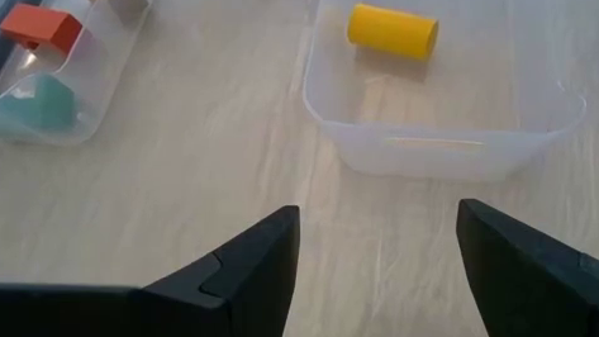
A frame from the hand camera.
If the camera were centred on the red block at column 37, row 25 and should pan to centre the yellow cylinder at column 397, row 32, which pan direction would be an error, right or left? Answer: Left
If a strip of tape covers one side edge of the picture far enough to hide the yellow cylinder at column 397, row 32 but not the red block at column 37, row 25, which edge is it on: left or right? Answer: Right
